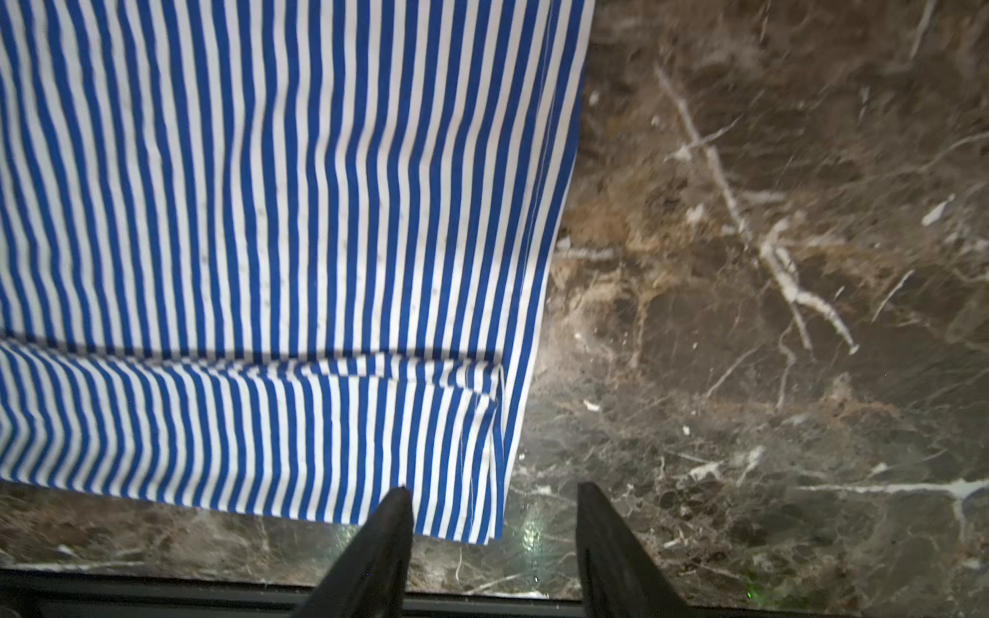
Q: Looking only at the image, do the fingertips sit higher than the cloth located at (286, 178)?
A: No.
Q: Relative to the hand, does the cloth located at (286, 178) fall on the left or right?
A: The cloth located at (286, 178)? left.
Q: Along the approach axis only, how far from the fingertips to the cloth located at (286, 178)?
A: 3.9 inches.
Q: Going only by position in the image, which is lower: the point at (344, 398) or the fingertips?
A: The fingertips are lower in the image.
